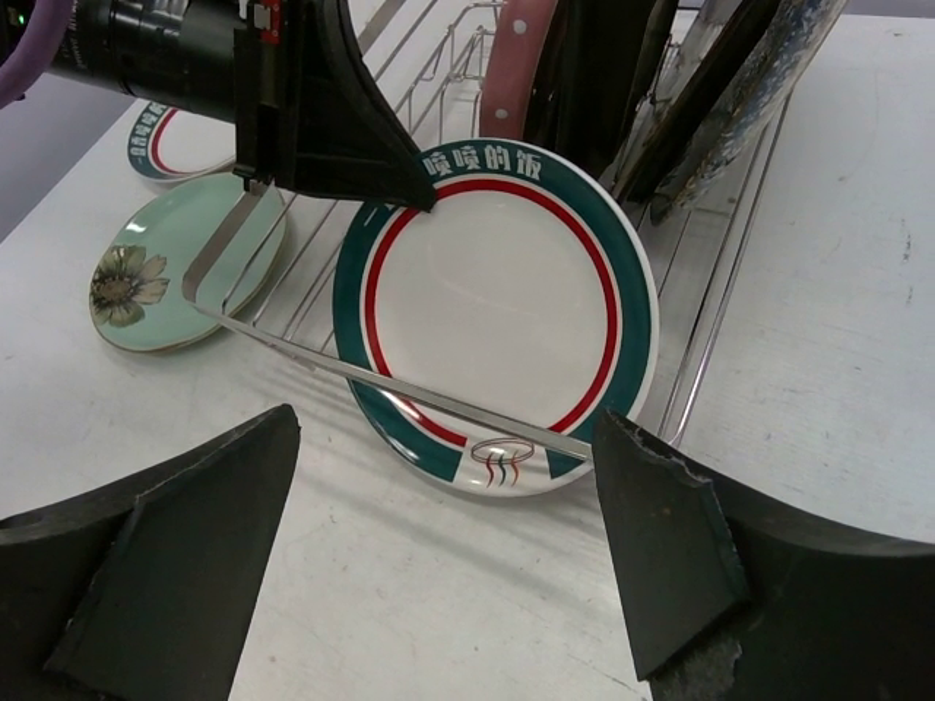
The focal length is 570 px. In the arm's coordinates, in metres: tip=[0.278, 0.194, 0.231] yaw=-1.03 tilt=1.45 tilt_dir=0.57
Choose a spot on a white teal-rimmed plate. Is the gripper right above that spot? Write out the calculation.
White teal-rimmed plate: at (497, 292)
Going straight down, the gripper lands at: (555, 581)
Offset right in the image: about -0.014 m
Offset up in the image: about 0.148 m
Image right, in the arm's axes = (cos(yaw), sin(yaw)) = (cos(-1.03), sin(-1.03)) = (0.515, -0.857)
Image up, in the arm's axes = (-sin(yaw), cos(yaw)) = (0.857, 0.515)
Move = offset right * image right + offset up * image up = -0.014 * (0.515, -0.857) + 0.148 * (0.857, 0.515) = (0.120, 0.088) m
Target = tip + move = (0.278, 0.194) + (0.120, 0.088) = (0.398, 0.282) m
Distance to move = sqrt(0.120^2 + 0.088^2) = 0.149 m
Lined up (within 0.02 m)? 0.149 >= 0.02, so no
